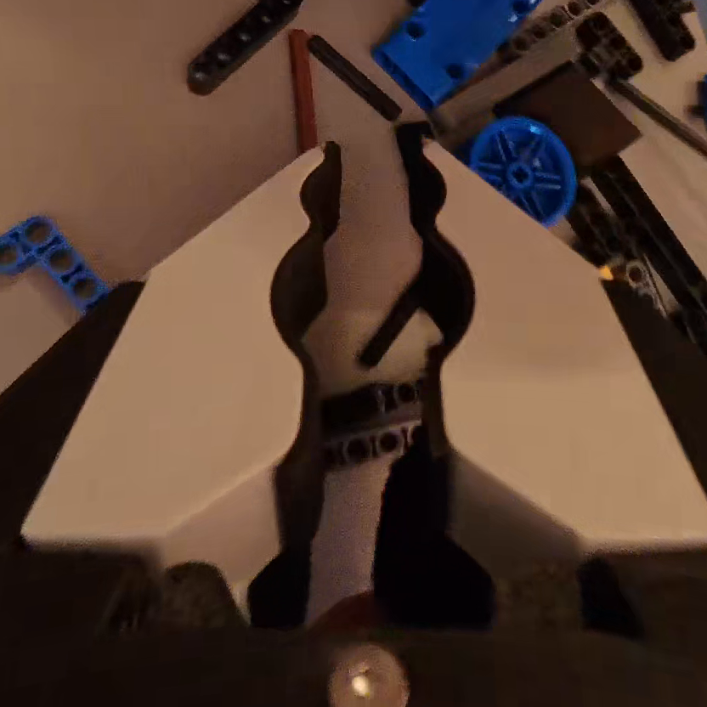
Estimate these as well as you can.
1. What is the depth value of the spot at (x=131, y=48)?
16.3 centimeters
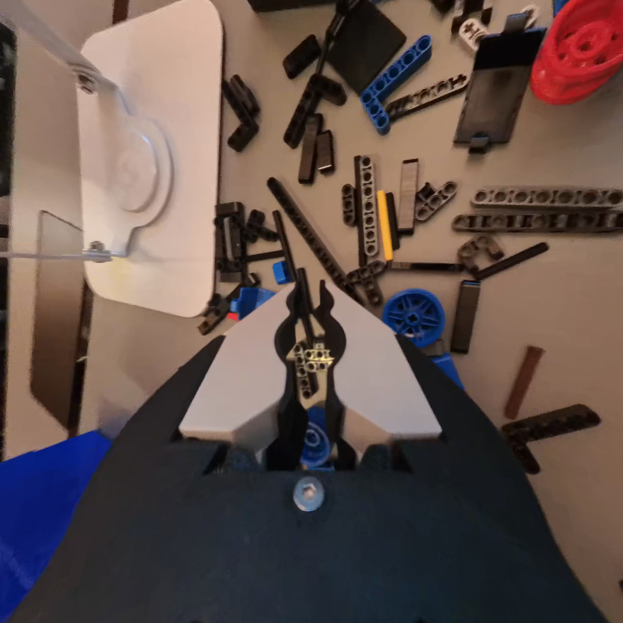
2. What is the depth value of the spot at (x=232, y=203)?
18.4 centimeters
